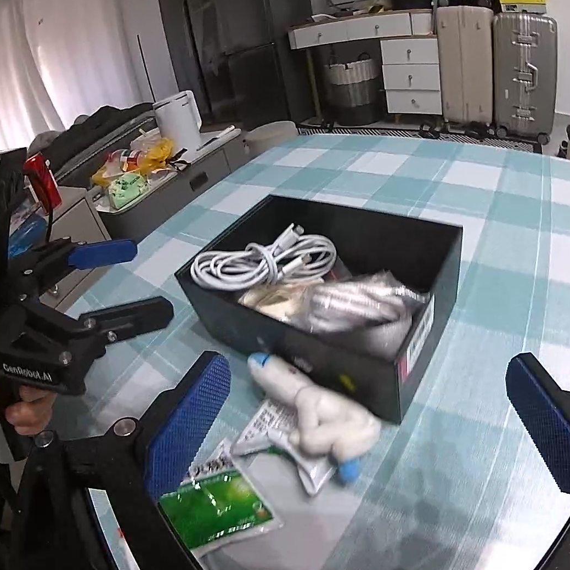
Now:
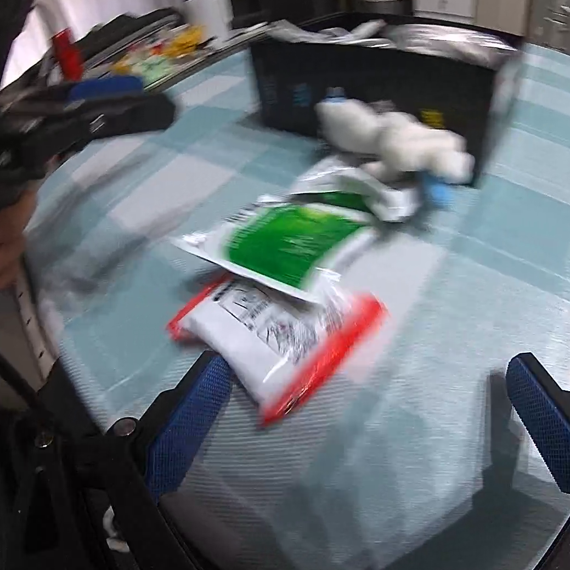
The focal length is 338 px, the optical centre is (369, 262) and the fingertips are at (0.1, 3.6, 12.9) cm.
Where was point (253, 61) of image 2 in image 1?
[189, 297]
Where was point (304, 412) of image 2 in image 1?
out of view
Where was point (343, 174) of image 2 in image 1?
[272, 439]
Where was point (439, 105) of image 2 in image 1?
[350, 372]
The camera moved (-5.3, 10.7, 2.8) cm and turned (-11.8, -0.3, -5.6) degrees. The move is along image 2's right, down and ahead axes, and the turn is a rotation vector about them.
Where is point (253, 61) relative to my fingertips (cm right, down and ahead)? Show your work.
Match in image 1: (189, 297)
Lens distortion: too large to triangulate
Depth by eye: about 20.1 cm
Right of the camera: about -8.3 cm
Down from the camera: about -14.5 cm
From the fingertips = (right, down, depth) - fingertips = (-8.3, -14.5, 20.1) - (0.1, 3.6, 12.9) = (-8.4, -18.1, 7.2) cm
Between the fingers? no
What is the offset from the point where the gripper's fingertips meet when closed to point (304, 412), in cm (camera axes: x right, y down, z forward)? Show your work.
Match in image 1: out of view, so can't triangulate
Depth by eye: about 11.4 cm
Right of the camera: about -2.4 cm
Down from the camera: about 5.5 cm
From the fingertips = (right, down, depth) - fingertips = (-2.4, 5.5, 11.4) - (0.1, 3.6, 12.9) = (-2.5, 1.9, -1.5) cm
Between the fingers? maybe
